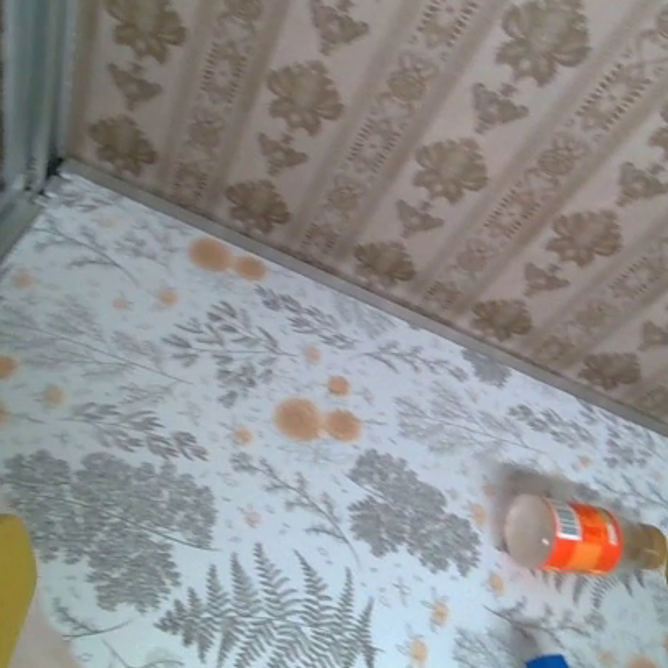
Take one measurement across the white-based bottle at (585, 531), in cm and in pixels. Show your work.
Physical size ~ 5.4 cm
Opposite edges: (579, 572), (590, 505)
Apparent size = sqrt((590 - 579)**2 + (572 - 505)**2) = 68 px
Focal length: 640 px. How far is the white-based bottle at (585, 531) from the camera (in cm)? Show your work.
Distance from the camera = focal length * physical size / apparent size = 640 * 5.4 / 68 = 50.8 cm
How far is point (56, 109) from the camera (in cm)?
58.7
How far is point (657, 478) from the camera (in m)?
0.67
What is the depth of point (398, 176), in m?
0.58
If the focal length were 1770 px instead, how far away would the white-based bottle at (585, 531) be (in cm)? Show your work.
Distance from the camera = focal length * physical size / apparent size = 1770 * 5.4 / 68 = 140.6 cm
